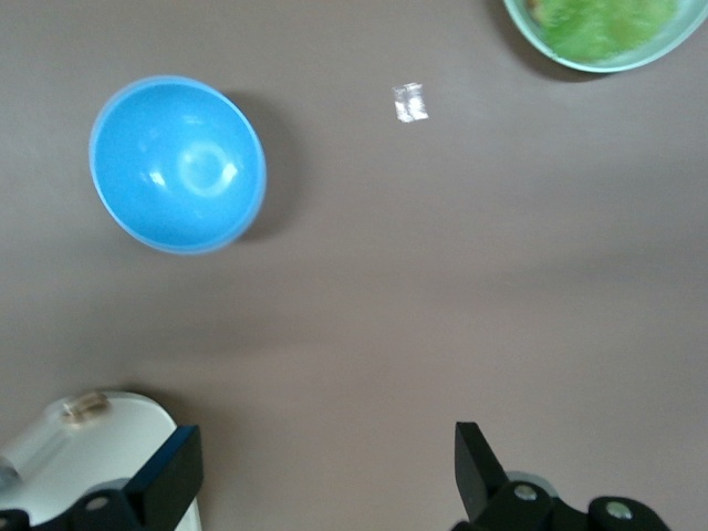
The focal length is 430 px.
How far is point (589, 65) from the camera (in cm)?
35.8
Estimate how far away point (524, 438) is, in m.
0.47
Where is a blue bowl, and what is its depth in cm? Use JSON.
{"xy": [175, 154], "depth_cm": 37.4}
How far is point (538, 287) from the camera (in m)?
0.43
